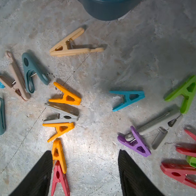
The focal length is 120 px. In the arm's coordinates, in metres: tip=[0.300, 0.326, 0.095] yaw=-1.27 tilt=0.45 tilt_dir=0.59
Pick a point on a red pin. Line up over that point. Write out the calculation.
Red pin: pixel (60, 180)
Where the gripper would land: (89, 123)
Offset right in the image ≈ -0.043 m
Offset up in the image ≈ -0.083 m
Image right, in the arm's axes = (cos(yaw), sin(yaw)) = (cos(-1.27), sin(-1.27)) = (0.296, -0.955)
Image up, in the arm's axes = (-sin(yaw), cos(yaw)) = (0.955, 0.296)
Move = offset right × image right + offset up × image up = -0.043 × (0.296, -0.955) + (-0.083) × (0.955, 0.296) = (-0.092, 0.016) m
Goal = tip + move = (0.300, 0.326) + (-0.092, 0.016) = (0.208, 0.342) m
Length of the move = √((-0.092)² + 0.016²) = 0.093 m
Lined up already (within 0.02 m)? 0.093 ≥ 0.02, so no
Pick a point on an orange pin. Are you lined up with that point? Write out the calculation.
Orange pin: pixel (59, 155)
Where the gripper would land: (89, 123)
Offset right in the image ≈ -0.047 m
Offset up in the image ≈ -0.046 m
Image right, in the arm's axes = (cos(yaw), sin(yaw)) = (cos(-1.27), sin(-1.27)) = (0.296, -0.955)
Image up, in the arm's axes = (-sin(yaw), cos(yaw)) = (0.955, 0.296)
Move = offset right × image right + offset up × image up = -0.047 × (0.296, -0.955) + (-0.046) × (0.955, 0.296) = (-0.058, 0.031) m
Goal = tip + move = (0.300, 0.326) + (-0.058, 0.031) = (0.242, 0.357) m
Length of the move = √((-0.058)² + 0.031²) = 0.066 m
Lined up (within 0.02 m)? 0.066 ≥ 0.02, so no
